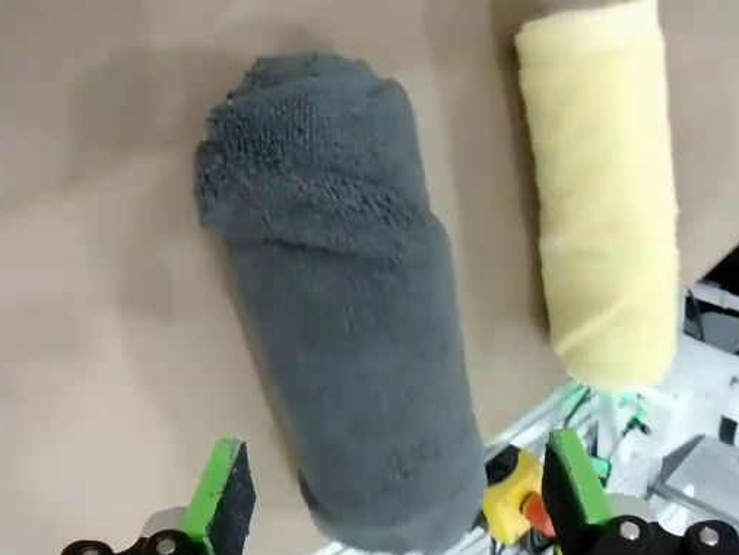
Depth to the spot at (303, 263), please. Use cm.
Answer: 15.7 cm.
Camera distance of the spot at (105, 384) in cm?
Answer: 19.2 cm.
What distance is the spot at (579, 28) from the camera at in cm?
Answer: 21.6 cm.
what depth is the spot at (175, 35) at
Use cm.
Answer: 18.0 cm.
Work out which of the spot at (31, 427) and the spot at (725, 422) is closer to the camera.
Answer: The spot at (31, 427).
What is the distance between the spot at (725, 422) and the spot at (105, 384), measured point to point in cm?
Answer: 66.2 cm.
I'd like to know the distance between the spot at (175, 35) and the spot at (579, 28). Use cm.
Answer: 17.7 cm.
Quick check: how far is the spot at (31, 427) from the spot at (303, 263) in cm?
Answer: 13.5 cm.
